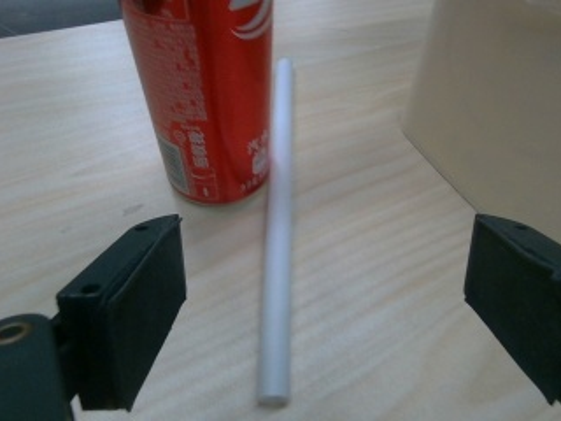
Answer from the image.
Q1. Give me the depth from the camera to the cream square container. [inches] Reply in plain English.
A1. I'd estimate 5.8 in.

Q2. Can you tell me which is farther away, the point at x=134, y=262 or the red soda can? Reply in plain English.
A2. It's the red soda can.

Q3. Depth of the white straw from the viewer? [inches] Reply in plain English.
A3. It's about 7.3 in away.

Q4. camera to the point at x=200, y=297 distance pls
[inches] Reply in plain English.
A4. 6.8 in or so.

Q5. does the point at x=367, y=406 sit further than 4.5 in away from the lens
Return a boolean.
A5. true

